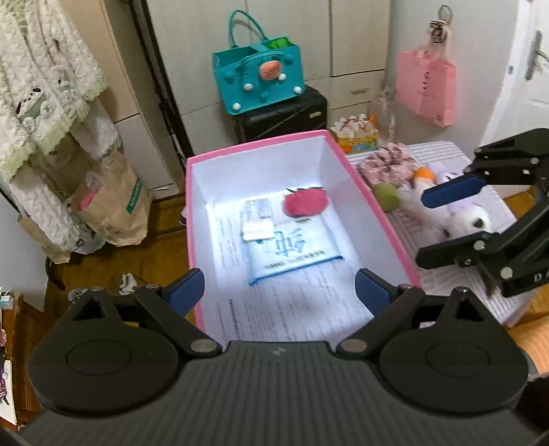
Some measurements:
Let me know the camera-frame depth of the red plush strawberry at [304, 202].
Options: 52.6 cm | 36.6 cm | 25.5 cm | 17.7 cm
36.6 cm
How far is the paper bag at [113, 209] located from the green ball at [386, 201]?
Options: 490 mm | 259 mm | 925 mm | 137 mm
925 mm
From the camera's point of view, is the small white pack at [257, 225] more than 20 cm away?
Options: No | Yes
Yes
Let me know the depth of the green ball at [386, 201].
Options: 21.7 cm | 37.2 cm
37.2 cm
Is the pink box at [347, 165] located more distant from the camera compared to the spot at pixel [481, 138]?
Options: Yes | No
No
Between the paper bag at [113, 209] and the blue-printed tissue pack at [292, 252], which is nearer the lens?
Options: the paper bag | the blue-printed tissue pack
the blue-printed tissue pack
